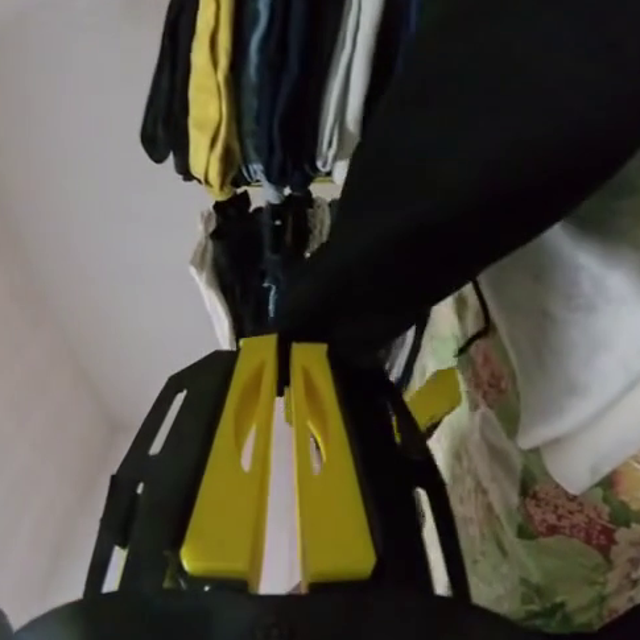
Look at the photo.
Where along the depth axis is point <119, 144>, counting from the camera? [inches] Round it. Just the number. 50
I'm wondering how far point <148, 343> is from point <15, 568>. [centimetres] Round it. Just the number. 150
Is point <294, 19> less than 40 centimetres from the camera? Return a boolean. True
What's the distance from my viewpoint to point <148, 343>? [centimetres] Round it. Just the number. 189
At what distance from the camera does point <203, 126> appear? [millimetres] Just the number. 273
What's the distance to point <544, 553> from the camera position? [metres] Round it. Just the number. 0.21
